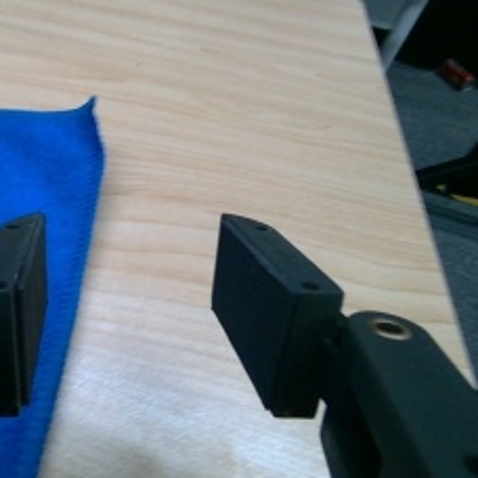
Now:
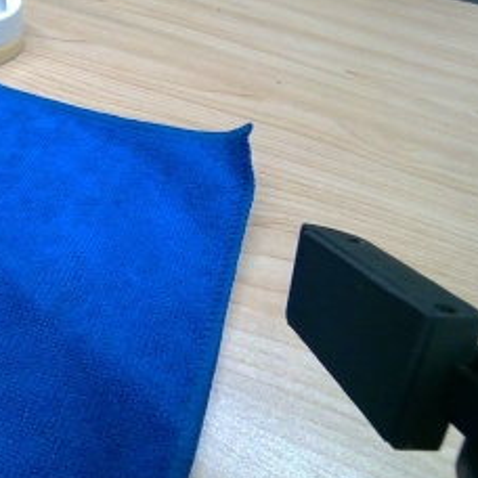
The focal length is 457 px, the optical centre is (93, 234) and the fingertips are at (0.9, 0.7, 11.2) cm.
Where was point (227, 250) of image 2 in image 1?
[83, 218]
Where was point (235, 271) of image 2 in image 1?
[91, 236]
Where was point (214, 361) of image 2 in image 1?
[72, 324]
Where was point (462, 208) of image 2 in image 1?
[302, 157]
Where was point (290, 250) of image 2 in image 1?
[148, 213]
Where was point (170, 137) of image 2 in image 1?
[28, 121]
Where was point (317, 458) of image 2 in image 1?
[176, 395]
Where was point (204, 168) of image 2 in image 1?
[60, 145]
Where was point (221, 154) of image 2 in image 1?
[74, 129]
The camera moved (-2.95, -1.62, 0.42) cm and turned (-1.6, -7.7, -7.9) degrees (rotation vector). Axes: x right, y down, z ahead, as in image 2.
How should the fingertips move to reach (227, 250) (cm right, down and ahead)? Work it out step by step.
Match in image 1: (83, 218)
Lens distortion: small
Without the rotation = (83, 218) rotated by (1.6, 7.7, 7.9) degrees = (148, 208)
Shift in x = 148 - 227 = -79 px
Pixels from centre = 148 - 93 = 55 px
Depth = (focal length * move right - pixels from centre * move ahead) / shift = (457 * (-2.95) - 55 * 0.42) / (-79) = (-1348.15 - 23.1) / (-79) = -1371.25 / (-79) = 17.4 cm
Right of the camera = (x - centre x) * depth / focal length = (227 - 93) * 17.4 / 457 = 5.1 cm
Down from the camera = (y - centre y) * depth / focal length = (250 - 234) * 17.4 / 457 = 0.6 cm
Offset = (right, down, depth) - fingertips = (5.1, 0.6, 17.4) - (0.9, 0.7, 11.2) = (4.2, -0.1, 6.2) cm
Between the fingers? no
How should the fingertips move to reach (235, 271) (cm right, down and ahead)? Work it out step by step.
Match in image 1: (91, 236)
Lens distortion: small
Without the rotation = (91, 236) rotated by (1.6, 7.7, 7.9) degrees = (153, 227)
Shift in x = 153 - 235 = -82 px
Pixels from centre = 153 - 93 = 60 px
Depth = (focal length * move right - pixels from centre * move ahead) / shift = (457 * (-2.95) - 60 * 0.42) / (-82) = (-1348.15 - 25.2) / (-82) = -1373.35 / (-82) = 16.7 cm
Right of the camera = (x - centre x) * depth / focal length = (235 - 93) * 16.7 / 457 = 5.2 cm
Down from the camera = (y - centre y) * depth / focal length = (271 - 234) * 16.7 / 457 = 1.4 cm
Offset = (right, down, depth) - fingertips = (5.2, 1.4, 16.7) - (0.9, 0.7, 11.2) = (4.3, 0.7, 5.5) cm
Between the fingers? no
